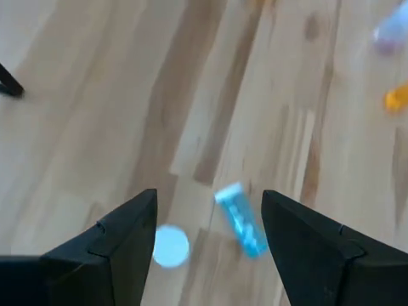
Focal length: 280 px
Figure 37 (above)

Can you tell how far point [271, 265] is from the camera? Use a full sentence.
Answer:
Looking through the camera, point [271, 265] is about 10.2 inches away.
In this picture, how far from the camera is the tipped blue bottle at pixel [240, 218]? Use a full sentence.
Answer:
The z-distance from the camera to the tipped blue bottle at pixel [240, 218] is 10.0 inches.
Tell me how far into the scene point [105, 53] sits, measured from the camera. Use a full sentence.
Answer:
From the look of it, point [105, 53] is 11.3 inches from the camera.
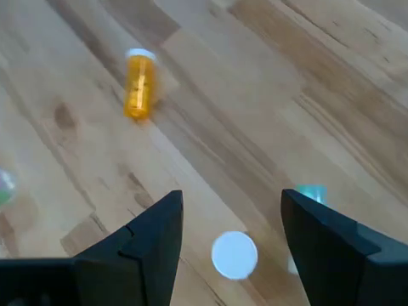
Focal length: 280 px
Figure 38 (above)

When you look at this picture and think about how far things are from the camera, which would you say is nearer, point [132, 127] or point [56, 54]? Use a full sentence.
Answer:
For point [132, 127] versus point [56, 54], closer to the camera is point [132, 127].
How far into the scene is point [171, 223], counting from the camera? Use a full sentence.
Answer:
The camera depth at point [171, 223] is 3.3 inches.
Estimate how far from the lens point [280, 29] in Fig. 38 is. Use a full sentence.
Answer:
Point [280, 29] in Fig. 38 appears at a camera distance of 10.4 inches.
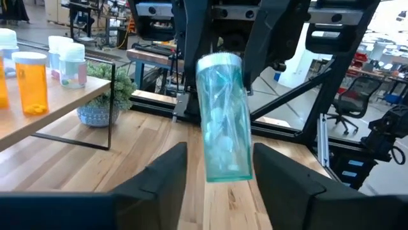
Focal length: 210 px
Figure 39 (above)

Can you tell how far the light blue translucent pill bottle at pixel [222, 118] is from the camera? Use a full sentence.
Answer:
From the look of it, the light blue translucent pill bottle at pixel [222, 118] is 4.1 inches from the camera.
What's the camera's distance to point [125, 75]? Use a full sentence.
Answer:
Looking through the camera, point [125, 75] is about 19.4 inches away.
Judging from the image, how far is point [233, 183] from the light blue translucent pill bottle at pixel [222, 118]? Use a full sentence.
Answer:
The distance of point [233, 183] from the light blue translucent pill bottle at pixel [222, 118] is about 13.4 inches.
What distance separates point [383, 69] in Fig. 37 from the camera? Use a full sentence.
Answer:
Point [383, 69] in Fig. 37 lies at roughly 13.5 inches from the camera.
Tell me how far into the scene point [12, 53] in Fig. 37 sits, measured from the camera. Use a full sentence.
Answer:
Relative to the camera, point [12, 53] in Fig. 37 sits at a depth of 10.6 inches.
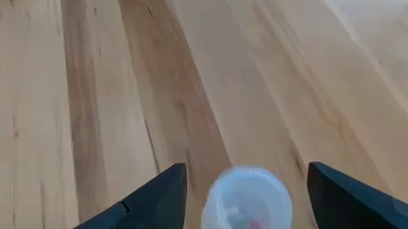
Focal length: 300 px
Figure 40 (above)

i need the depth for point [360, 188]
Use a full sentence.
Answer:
Point [360, 188] sits 3.1 inches from the camera.
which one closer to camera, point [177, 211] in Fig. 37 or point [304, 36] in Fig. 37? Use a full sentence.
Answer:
Of point [177, 211] in Fig. 37 and point [304, 36] in Fig. 37, the one in front from the camera's view is point [177, 211] in Fig. 37.
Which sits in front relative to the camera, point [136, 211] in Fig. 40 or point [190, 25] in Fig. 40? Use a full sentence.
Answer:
In the depth comparison of point [136, 211] in Fig. 40 and point [190, 25] in Fig. 40, the closer one is point [136, 211] in Fig. 40.
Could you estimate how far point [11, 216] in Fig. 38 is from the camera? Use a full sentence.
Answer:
Along the camera's viewing axis, point [11, 216] in Fig. 38 is 10.2 inches out.
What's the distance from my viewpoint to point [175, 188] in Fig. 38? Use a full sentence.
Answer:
The distance between the camera and point [175, 188] in Fig. 38 comes out to 9.4 inches.
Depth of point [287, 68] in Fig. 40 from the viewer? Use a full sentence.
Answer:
The distance between the lens and point [287, 68] in Fig. 40 is 8.7 inches.
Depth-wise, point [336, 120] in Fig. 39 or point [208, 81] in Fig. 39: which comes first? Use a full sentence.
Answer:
Measured from the camera, the closer of point [336, 120] in Fig. 39 and point [208, 81] in Fig. 39 is point [208, 81] in Fig. 39.
